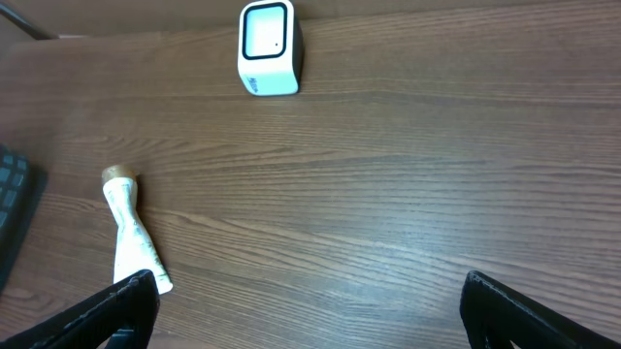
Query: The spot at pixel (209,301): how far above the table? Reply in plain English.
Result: It's 0.0 inches up.
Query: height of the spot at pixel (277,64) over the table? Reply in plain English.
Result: Its height is 2.4 inches.
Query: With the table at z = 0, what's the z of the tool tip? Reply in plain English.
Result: The drop is 12.0 inches.
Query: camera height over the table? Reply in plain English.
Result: The camera is at 15.9 inches.
